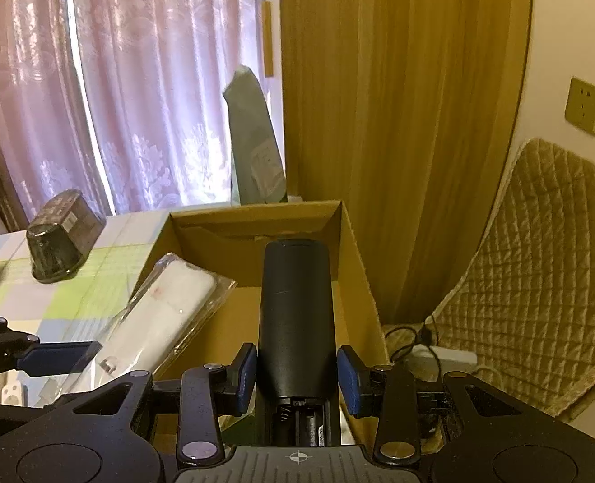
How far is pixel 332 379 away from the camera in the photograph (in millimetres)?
128

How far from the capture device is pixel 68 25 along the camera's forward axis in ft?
3.103

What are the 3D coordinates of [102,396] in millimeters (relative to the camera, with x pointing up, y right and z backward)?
(-39, -51, -70)

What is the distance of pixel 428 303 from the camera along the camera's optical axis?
92.0cm

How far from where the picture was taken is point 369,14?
1.530ft

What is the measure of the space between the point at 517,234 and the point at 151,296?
63.6 cm

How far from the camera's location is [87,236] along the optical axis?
547mm

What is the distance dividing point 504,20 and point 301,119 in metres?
0.466

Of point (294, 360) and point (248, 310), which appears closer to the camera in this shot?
point (294, 360)

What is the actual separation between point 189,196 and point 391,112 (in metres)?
1.198

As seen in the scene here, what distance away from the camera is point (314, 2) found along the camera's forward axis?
45.2 centimetres

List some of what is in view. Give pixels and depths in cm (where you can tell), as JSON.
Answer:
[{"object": "quilted chair", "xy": [560, 275], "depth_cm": 43.7}, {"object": "cardboard box", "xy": [357, 275]}, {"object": "black remote", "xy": [296, 315], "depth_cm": 14.7}]

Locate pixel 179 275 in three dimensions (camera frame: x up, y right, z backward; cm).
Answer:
(-2.0, -7.1, -19.3)

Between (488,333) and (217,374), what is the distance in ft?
2.290

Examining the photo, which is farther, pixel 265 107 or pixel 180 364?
pixel 265 107

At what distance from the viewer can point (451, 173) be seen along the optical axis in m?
0.673

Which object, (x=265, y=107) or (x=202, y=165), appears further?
(x=202, y=165)

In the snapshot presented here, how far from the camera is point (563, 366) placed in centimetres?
39.1
